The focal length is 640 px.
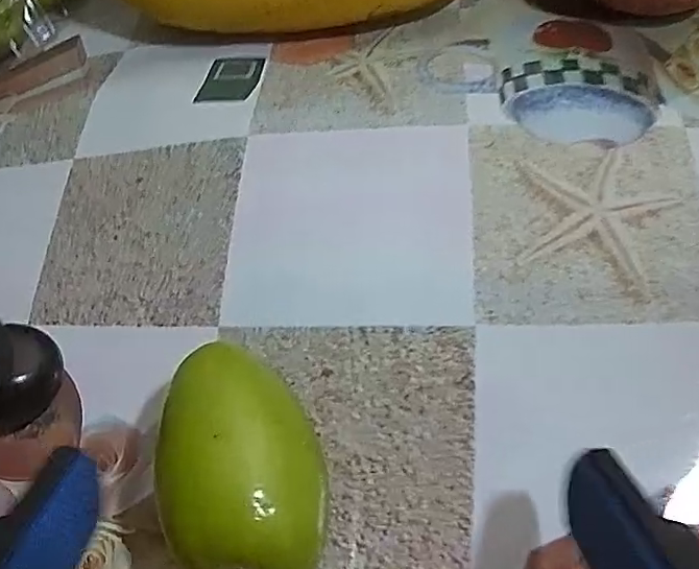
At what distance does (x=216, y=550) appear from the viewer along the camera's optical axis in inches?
4.48

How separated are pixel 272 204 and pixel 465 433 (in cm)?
8.4

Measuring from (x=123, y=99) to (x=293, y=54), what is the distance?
0.06 m

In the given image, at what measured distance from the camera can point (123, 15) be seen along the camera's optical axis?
0.25m

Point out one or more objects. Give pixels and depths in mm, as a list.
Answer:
- green fruit [238,471]: 117 mm

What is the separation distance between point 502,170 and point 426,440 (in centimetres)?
7.7

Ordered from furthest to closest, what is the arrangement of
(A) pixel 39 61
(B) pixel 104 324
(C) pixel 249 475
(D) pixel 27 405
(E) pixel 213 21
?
(A) pixel 39 61 → (E) pixel 213 21 → (B) pixel 104 324 → (D) pixel 27 405 → (C) pixel 249 475

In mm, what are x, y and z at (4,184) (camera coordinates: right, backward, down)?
(-128, -211, -37)

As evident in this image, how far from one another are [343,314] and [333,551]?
0.194 feet

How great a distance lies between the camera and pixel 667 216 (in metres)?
0.16

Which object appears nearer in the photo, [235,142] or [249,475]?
[249,475]

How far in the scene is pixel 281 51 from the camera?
0.21m

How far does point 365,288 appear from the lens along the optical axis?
0.17 m

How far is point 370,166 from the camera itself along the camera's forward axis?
181 mm

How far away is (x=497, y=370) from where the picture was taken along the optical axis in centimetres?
14.9

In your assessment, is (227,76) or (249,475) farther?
(227,76)

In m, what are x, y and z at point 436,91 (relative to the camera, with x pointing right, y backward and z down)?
(0.027, -0.190, -0.059)

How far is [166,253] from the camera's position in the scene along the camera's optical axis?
182 millimetres
